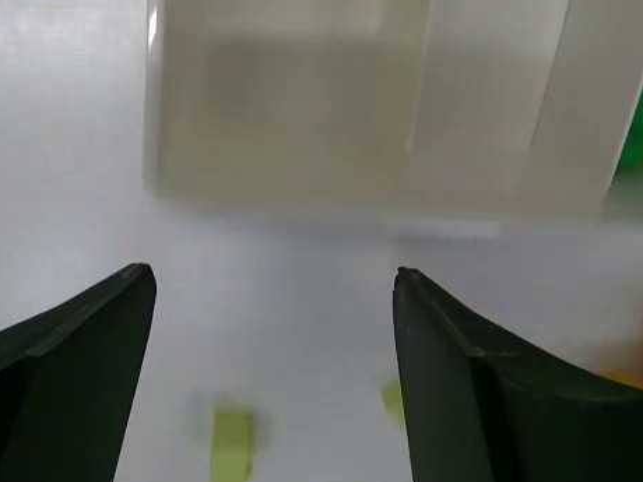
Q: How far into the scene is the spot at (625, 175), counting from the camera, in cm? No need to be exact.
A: Depth: 26 cm.
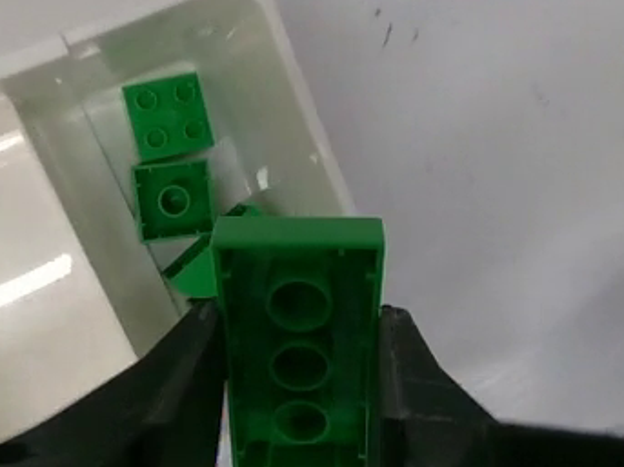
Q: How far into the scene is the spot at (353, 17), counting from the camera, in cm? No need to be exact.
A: Depth: 34 cm.
